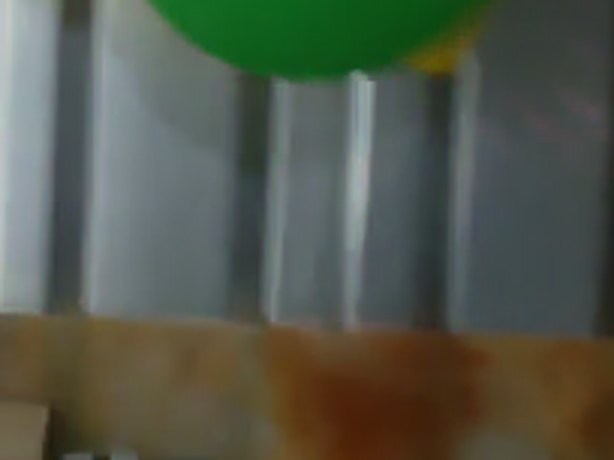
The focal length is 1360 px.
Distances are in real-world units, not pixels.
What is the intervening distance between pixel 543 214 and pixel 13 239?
0.117 metres

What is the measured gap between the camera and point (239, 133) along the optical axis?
11.81 inches

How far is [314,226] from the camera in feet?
1.001

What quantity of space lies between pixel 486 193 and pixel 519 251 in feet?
0.048

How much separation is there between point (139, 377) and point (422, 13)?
123 mm

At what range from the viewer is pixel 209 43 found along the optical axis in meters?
0.218

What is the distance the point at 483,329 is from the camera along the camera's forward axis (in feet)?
1.025

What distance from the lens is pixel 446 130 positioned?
30.5cm

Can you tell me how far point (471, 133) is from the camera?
306 mm

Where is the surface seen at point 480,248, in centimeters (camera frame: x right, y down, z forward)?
(3.8, 0.4, 31.0)

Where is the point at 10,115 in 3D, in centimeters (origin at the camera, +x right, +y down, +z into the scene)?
(-6.5, -2.5, 29.3)

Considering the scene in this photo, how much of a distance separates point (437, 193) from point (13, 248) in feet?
0.311

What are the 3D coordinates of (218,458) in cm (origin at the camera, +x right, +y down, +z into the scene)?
(-2.0, 5.0, 30.6)

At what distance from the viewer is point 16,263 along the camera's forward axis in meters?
0.298

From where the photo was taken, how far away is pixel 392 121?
0.304 m

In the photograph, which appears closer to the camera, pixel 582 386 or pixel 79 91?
pixel 79 91

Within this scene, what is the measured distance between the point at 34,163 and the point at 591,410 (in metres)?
0.134

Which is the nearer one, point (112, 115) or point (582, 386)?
point (112, 115)

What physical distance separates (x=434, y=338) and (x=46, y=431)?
0.088 m

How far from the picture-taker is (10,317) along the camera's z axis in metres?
0.297
